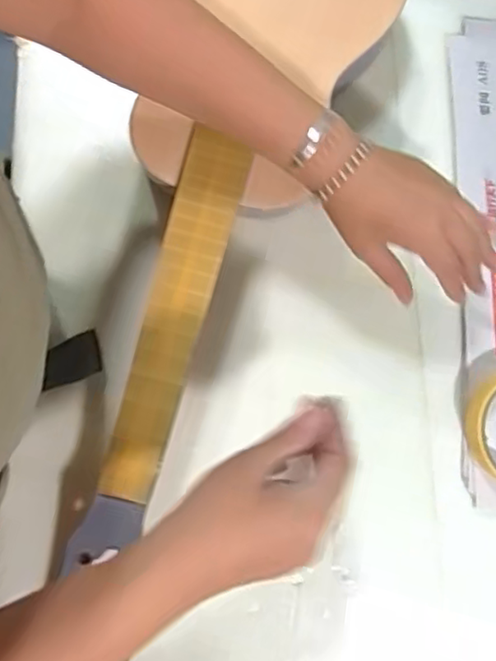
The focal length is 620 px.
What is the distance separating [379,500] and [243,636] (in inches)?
5.37

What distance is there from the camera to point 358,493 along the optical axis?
19.70 inches

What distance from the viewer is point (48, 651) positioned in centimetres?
32.7

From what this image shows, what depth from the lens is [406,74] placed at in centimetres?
49.9

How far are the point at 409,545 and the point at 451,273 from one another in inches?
8.53

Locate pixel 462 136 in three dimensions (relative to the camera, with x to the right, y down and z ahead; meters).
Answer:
(0.184, -0.168, 0.503)

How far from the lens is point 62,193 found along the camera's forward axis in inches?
20.50

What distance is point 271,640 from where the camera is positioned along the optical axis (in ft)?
1.666

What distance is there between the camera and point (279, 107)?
367 millimetres

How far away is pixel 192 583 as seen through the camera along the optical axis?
0.341 metres

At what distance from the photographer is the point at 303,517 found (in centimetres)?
34.2

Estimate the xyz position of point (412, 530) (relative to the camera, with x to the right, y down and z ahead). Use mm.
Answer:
(126, 143, 510)

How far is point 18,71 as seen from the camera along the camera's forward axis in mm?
510

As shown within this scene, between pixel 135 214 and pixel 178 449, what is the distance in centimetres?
18.4

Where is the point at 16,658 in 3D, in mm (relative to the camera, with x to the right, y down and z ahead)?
(-105, 143, 326)

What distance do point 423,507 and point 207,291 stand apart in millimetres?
236

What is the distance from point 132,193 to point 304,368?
0.197 meters
